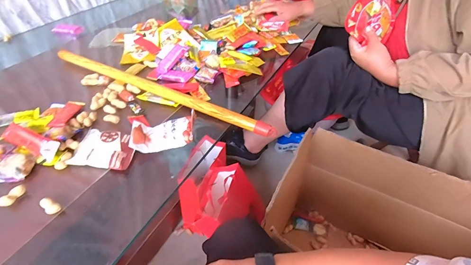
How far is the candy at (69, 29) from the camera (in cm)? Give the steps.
Edge pixels: (53, 27), (83, 31)
Physical span ≈ 9.4 cm
Span in pixels = √((83 - 53)² + (31 - 27)²) = 30 px
Focal length ≈ 270 px
Depth = focal length · physical span / span in pixels = 270 · 9.4 / 30 = 84.6 cm
